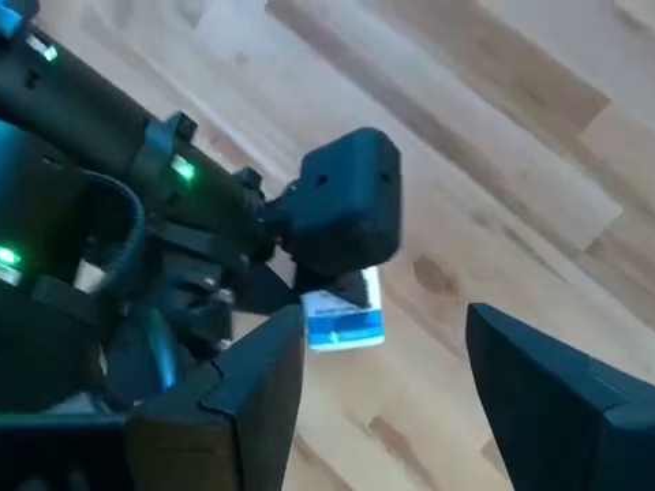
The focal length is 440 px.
(1) Give me the range from the camera to pixel (569, 120). Give it in mm. No need to be exact.
Solution: 263 mm
(2) Give me the range from the camera to pixel (337, 98). Give it in mm. No need to be exact.
Solution: 310 mm
(3) Give me the range from the camera to pixel (137, 26). Give it in mm. No need to be exact.
Solution: 362 mm
(4) Give me the range from the camera to pixel (532, 37). Give it in mm. No need to be exact.
Solution: 268 mm
(5) Give me the range from the camera to pixel (635, 150). Give it in mm. No need to be exact.
Solution: 252 mm
(6) Give me the range from the camera to pixel (285, 79). Give it in mm. No need to be exact.
Solution: 322 mm
(7) Along the viewing direction, how far away is pixel (199, 398), in mm? No need to be exact.
Solution: 62 mm
